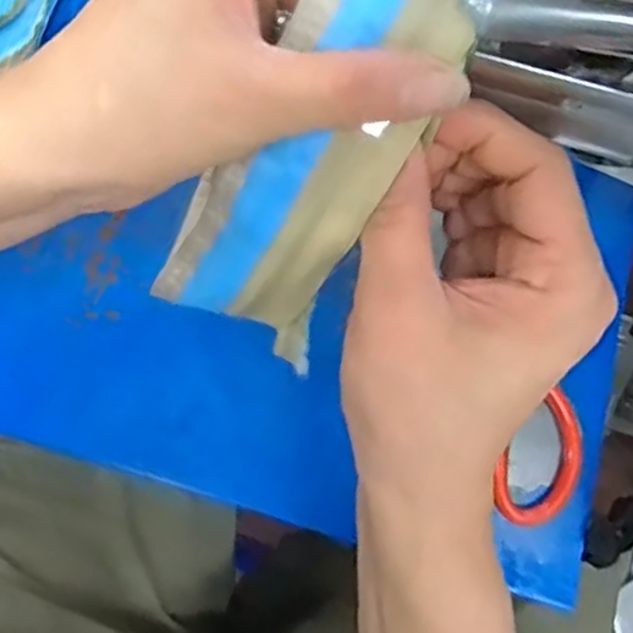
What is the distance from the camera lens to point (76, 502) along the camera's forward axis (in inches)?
19.46

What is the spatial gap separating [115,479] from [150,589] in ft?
0.223

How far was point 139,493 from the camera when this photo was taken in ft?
1.642

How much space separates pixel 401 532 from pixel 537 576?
23.1cm

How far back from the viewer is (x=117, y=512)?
495 millimetres

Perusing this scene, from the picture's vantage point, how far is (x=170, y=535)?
514 mm

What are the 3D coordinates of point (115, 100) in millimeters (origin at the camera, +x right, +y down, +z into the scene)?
(-53, -57, 189)

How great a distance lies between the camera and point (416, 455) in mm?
242

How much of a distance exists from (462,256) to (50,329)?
288 millimetres

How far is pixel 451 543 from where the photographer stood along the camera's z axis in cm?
25.9

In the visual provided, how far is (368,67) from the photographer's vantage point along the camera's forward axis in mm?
205

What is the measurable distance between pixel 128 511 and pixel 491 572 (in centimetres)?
28.5

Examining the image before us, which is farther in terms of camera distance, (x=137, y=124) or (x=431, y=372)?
(x=431, y=372)

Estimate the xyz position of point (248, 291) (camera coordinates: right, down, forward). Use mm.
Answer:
(-24, -10, 268)

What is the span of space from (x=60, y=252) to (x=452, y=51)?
32.5 centimetres

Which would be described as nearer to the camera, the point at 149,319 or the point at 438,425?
the point at 438,425

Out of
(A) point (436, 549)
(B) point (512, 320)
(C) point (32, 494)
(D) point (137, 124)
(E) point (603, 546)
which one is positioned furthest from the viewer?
(C) point (32, 494)

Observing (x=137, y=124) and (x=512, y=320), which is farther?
(x=512, y=320)

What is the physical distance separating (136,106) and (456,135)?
0.102m

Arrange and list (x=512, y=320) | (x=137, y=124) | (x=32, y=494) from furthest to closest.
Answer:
(x=32, y=494) → (x=512, y=320) → (x=137, y=124)

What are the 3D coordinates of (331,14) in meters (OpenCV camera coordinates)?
(0.005, -0.091, 0.214)

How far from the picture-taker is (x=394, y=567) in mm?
264

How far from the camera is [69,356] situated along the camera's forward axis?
47.7cm
